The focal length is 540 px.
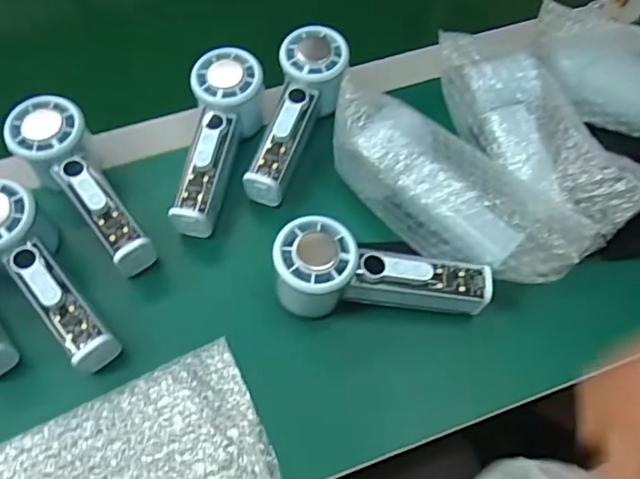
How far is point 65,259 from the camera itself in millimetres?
427

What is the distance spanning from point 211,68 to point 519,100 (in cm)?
25.0

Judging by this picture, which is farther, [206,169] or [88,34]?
[88,34]

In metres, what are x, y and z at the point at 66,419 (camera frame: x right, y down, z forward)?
(-0.170, 0.121, 0.366)

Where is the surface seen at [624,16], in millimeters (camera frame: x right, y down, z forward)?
(315, -230, 562)

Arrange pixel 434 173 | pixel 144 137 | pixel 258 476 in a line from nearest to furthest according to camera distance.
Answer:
pixel 258 476 → pixel 434 173 → pixel 144 137

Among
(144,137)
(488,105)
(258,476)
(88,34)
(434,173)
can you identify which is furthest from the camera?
(88,34)

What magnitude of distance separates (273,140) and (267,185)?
40 mm

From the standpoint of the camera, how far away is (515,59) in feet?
1.469

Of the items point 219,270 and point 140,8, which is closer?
point 219,270

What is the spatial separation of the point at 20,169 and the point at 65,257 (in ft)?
0.284

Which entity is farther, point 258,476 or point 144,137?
point 144,137

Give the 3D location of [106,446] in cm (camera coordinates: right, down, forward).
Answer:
(-14.0, 13.6, 35.7)

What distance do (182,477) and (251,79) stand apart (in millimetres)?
300

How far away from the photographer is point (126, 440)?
0.360 meters

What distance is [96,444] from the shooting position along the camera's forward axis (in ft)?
1.170

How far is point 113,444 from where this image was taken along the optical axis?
1.175 ft

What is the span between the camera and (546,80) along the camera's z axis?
0.438 metres

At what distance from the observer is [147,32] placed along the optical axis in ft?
2.425

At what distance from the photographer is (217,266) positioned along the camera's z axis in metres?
0.459

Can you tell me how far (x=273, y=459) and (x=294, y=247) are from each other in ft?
0.461

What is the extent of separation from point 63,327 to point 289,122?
0.225 m

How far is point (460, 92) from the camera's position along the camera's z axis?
45.3 cm
